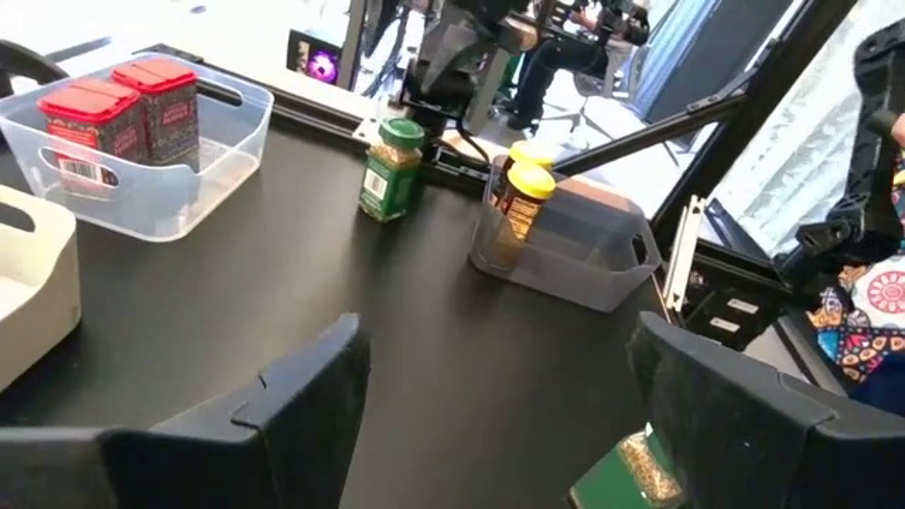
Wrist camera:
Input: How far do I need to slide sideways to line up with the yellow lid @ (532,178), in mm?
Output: Right: 65 millimeters.
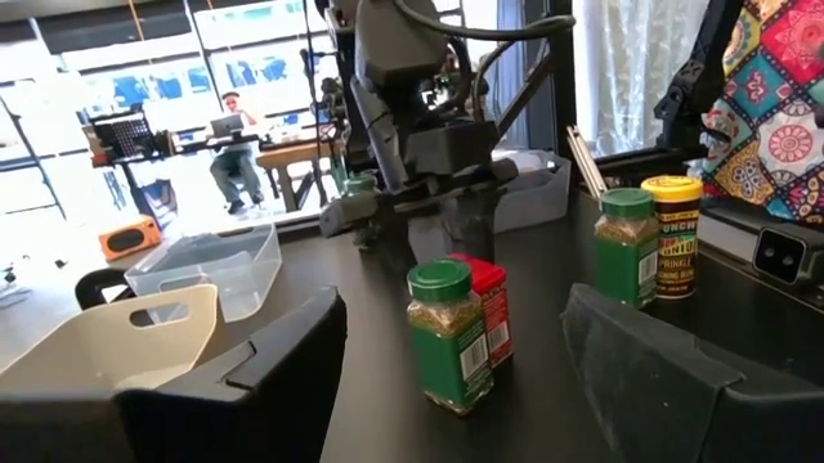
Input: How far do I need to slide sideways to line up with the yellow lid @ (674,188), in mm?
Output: Right: 230 millimeters.
